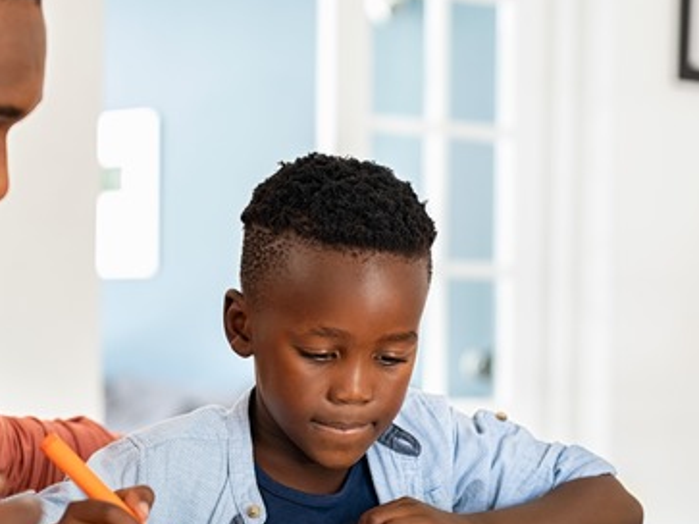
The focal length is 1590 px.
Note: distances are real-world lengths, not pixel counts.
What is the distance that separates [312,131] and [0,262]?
11.2 feet

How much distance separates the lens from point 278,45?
6.27m

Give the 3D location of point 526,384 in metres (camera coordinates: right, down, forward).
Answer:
(0.42, 0.29, 3.82)

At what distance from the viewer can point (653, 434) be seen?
390 cm

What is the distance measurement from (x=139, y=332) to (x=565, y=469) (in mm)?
5156

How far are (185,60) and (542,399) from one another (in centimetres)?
317

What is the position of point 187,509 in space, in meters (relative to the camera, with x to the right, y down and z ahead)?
(-0.15, 0.23, 1.45)

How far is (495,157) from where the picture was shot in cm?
383

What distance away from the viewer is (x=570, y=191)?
3.83m

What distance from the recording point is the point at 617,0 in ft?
12.4

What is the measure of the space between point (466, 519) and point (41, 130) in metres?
1.58

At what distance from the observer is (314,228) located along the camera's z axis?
153cm

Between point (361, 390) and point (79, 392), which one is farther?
point (79, 392)

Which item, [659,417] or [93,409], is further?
[659,417]

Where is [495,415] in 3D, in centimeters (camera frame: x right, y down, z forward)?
(16, 17, 173)

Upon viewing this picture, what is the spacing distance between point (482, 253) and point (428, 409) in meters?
2.23

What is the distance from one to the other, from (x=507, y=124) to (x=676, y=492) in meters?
1.00

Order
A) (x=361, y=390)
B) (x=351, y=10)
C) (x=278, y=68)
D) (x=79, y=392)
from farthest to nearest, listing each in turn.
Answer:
(x=278, y=68)
(x=351, y=10)
(x=79, y=392)
(x=361, y=390)

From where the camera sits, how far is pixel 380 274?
1.50m

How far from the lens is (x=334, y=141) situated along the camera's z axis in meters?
3.45

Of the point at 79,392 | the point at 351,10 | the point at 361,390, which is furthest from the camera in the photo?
the point at 351,10

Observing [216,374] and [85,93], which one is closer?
[85,93]

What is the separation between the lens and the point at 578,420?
152 inches
